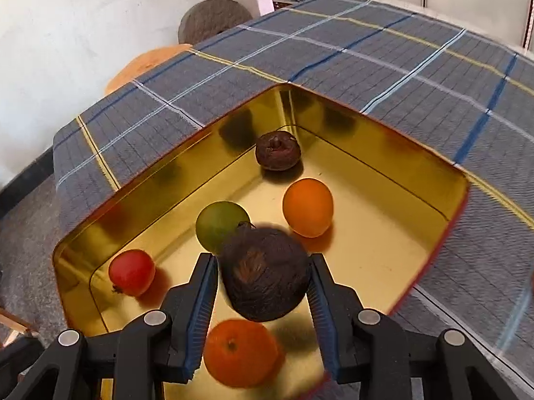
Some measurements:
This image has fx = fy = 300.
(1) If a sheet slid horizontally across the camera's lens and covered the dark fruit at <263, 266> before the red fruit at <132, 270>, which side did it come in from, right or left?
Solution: right
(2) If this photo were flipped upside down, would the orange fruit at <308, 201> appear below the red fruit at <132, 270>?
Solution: yes
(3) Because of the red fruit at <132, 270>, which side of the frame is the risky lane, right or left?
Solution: left
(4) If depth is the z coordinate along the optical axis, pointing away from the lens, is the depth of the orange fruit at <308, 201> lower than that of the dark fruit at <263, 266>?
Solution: no
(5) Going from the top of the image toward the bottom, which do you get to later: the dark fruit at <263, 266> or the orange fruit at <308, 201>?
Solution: the dark fruit
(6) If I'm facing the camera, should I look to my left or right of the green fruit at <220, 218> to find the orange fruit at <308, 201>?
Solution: left
